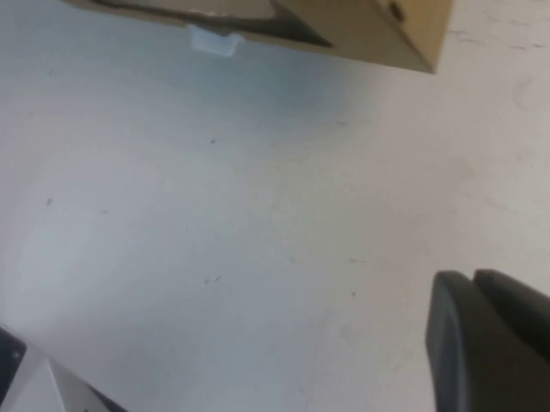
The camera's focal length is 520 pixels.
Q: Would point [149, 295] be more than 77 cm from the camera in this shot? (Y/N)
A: N
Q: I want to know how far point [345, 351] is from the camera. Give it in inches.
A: Roughly 14.4 in.
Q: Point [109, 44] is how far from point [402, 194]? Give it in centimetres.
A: Roughly 35.5 cm in a straight line.
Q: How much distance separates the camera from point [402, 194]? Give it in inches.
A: Depth: 14.8 in.
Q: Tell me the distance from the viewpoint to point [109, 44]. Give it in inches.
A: Its depth is about 21.6 in.
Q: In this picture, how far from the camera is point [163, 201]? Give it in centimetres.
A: 46.7 cm or so.
